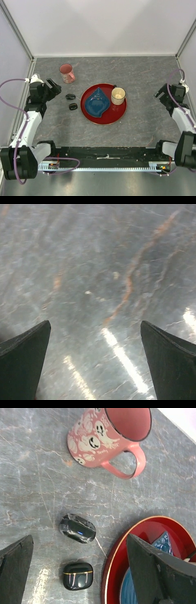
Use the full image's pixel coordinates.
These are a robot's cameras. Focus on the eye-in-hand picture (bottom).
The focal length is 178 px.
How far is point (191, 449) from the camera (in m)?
0.517
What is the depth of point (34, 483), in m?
0.286
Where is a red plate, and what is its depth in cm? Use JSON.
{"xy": [115, 557], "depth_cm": 33.5}
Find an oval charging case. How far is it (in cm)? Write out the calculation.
Pixel: (77, 528)
Opposite edges: (61, 520), (94, 536)
Size in pixels = sqrt((94 - 61)^2 + (536 - 520)^2) = 37 px
Real size: about 6.2 cm
Depth = focal length * real size / size in pixels = 178 * 6.2 / 37 = 29.8 cm
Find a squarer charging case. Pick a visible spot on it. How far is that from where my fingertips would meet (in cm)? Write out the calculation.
Where the fingertips would meet: at (79, 539), depth: about 14.9 cm
Squarer charging case: at (78, 575), depth: about 28.3 cm
Ahead = object depth - fingertip depth = 28.3 - 14.9 = 13.4 cm
Right of the fingertips: about -0.4 cm
Down from the fingertips: about 7.4 cm
Total distance = sqrt(ahead^2 + right^2 + down^2) = sqrt(13.4^2 + (-0.4)^2 + 7.4^2) = 15.3 cm
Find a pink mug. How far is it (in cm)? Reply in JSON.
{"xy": [108, 433], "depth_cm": 23.2}
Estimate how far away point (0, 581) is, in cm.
9.0
